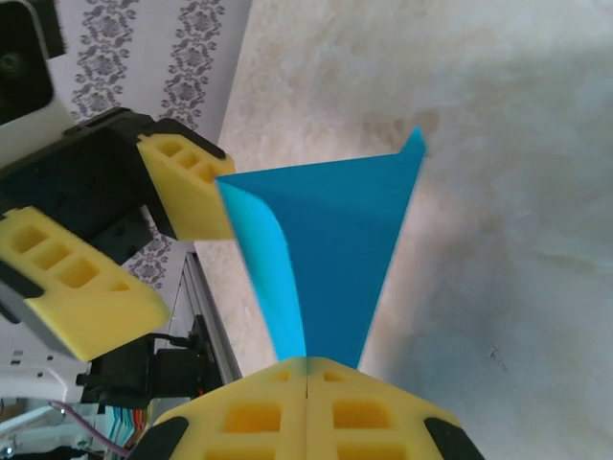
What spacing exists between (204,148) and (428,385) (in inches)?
6.07

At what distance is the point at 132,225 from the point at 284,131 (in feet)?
0.789

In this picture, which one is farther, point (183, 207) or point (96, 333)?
point (183, 207)

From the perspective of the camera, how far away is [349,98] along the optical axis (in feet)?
0.957

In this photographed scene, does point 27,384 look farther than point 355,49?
Yes

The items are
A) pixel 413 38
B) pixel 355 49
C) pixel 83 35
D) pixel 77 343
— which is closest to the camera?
pixel 77 343

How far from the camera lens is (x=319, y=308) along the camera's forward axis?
105 mm

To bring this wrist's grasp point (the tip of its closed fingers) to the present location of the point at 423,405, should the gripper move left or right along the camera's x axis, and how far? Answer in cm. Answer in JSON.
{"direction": "right", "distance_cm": 2.0}

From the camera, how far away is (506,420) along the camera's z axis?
0.147 m

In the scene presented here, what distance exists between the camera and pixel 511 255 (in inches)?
6.15

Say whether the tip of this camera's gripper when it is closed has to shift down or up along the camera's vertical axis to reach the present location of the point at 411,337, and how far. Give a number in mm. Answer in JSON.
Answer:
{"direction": "down", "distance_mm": 19}

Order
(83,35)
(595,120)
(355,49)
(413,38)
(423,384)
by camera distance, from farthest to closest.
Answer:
1. (83,35)
2. (355,49)
3. (413,38)
4. (423,384)
5. (595,120)

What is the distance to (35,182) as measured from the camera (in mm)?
146

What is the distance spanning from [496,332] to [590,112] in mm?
92

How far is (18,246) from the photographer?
0.397 ft

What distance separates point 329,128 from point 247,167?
0.204m

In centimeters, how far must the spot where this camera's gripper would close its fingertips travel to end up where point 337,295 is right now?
2.4

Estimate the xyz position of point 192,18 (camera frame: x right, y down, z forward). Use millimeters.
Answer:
(-193, -361, 625)

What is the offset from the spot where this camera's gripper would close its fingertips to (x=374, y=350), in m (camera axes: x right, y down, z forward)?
(0.039, 0.033, 0.127)

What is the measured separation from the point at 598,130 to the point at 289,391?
143mm

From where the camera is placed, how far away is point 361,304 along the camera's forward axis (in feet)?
0.376

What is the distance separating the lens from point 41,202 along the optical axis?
0.492 feet

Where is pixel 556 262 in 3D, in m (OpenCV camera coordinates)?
(0.094, 0.011, 0.140)

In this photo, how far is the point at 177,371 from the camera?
464 mm

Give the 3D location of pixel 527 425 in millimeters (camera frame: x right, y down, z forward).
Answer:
(83, 72, 140)

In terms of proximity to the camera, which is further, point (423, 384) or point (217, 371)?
point (217, 371)

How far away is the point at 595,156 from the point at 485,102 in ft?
0.198
